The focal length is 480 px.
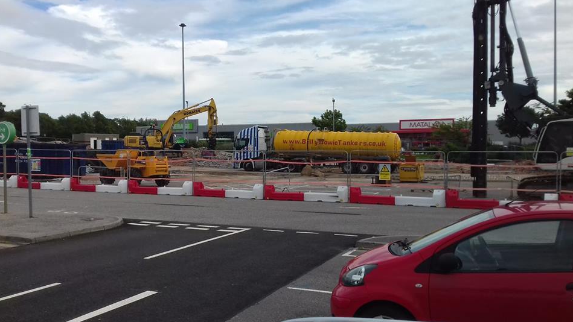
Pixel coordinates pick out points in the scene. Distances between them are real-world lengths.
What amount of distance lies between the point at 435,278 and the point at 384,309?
1.67 feet

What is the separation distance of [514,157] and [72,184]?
89.9ft

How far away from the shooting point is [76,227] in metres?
10.9

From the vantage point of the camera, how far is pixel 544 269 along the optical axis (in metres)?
3.75

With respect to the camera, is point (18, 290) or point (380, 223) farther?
point (380, 223)

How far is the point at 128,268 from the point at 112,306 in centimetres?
187

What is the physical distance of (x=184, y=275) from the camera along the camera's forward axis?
23.2 ft

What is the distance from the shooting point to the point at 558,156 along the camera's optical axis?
603 inches

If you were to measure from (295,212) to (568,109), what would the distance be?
116ft

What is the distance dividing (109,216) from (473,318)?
10741 millimetres

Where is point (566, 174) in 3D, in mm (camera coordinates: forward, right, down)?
(15435, 9092, 442)

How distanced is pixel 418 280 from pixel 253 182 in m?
17.7

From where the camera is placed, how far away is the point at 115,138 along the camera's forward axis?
70676mm

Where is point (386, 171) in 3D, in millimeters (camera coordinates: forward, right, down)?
(18611, 3923, 414)

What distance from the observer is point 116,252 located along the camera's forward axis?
8676mm

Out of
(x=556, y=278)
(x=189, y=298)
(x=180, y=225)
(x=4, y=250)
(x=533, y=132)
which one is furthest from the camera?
(x=533, y=132)

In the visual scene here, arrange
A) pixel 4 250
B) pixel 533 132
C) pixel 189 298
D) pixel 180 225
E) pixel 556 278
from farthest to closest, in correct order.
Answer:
pixel 533 132
pixel 180 225
pixel 4 250
pixel 189 298
pixel 556 278

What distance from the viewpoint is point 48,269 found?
24.7 ft

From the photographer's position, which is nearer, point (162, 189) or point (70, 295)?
point (70, 295)

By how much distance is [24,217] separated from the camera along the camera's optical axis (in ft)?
39.6

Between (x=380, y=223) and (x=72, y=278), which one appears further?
(x=380, y=223)

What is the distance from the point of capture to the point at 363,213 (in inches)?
546

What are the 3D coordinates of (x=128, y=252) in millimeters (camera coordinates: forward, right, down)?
(8668, -2874, 1680)
